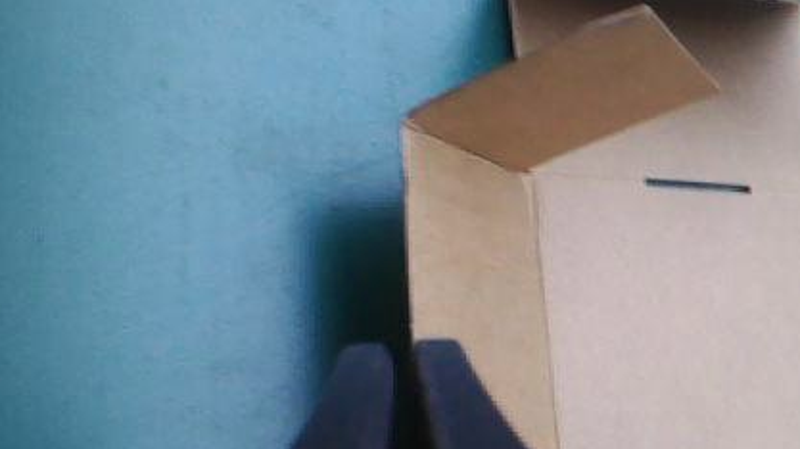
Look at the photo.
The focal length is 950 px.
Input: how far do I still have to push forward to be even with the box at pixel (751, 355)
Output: 26.1 centimeters from the fingertips.
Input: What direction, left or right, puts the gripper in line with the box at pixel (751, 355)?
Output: I'd say right.
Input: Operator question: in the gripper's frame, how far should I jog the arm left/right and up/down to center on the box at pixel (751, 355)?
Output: Move 15.9 centimeters right and 15.7 centimeters down.
